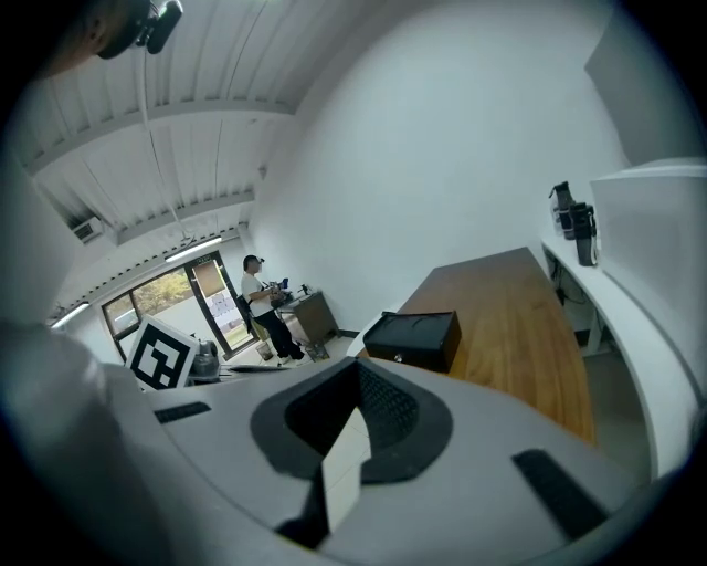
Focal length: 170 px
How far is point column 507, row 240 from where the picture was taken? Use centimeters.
The distance between the lens and point column 507, row 240 is 71.1 cm.

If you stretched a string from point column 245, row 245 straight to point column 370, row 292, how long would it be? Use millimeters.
The straight-line distance between point column 245, row 245 and point column 370, row 292 is 3412 mm.

